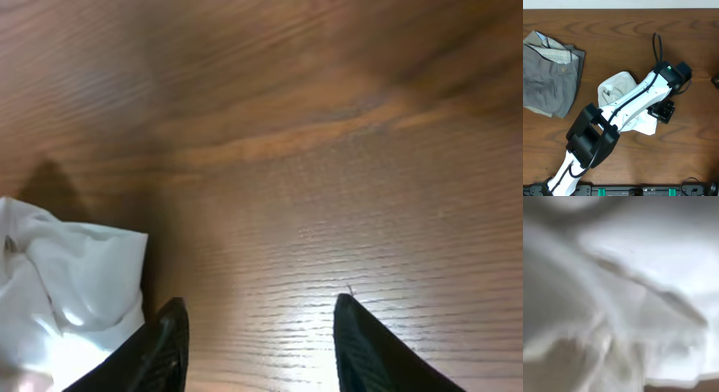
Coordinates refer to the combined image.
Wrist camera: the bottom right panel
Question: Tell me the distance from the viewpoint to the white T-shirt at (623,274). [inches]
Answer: 6.5

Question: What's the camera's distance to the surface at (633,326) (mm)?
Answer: 180

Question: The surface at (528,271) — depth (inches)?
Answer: 7.0

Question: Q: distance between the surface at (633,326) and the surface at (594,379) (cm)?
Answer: 4.7

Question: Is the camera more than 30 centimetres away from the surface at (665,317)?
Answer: No.

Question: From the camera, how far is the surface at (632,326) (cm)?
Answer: 18.0

